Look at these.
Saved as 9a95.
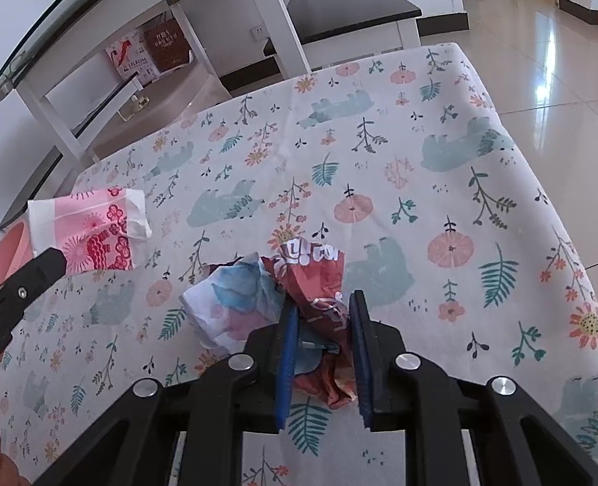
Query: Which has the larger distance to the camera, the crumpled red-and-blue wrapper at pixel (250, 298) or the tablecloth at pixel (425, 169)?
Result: tablecloth
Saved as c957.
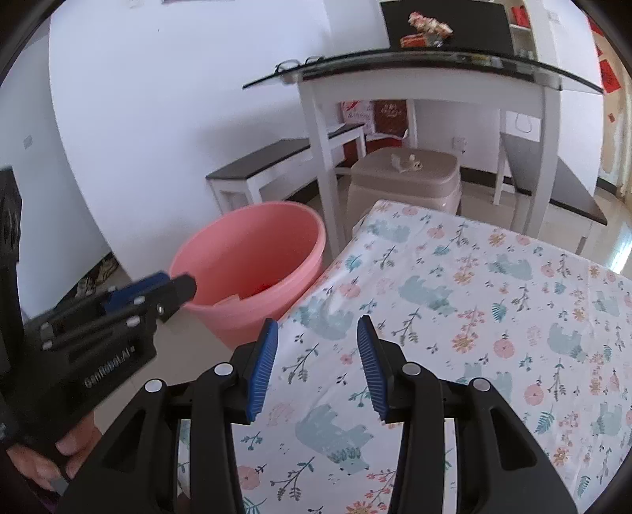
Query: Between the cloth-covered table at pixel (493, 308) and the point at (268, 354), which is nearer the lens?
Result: point at (268, 354)
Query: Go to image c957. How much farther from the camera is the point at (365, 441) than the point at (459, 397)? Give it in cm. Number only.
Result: 7.9
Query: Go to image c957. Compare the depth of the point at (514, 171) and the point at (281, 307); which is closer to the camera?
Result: point at (281, 307)
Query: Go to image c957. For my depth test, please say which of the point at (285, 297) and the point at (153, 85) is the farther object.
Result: point at (153, 85)
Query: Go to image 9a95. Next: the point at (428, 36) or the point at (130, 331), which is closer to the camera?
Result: point at (130, 331)
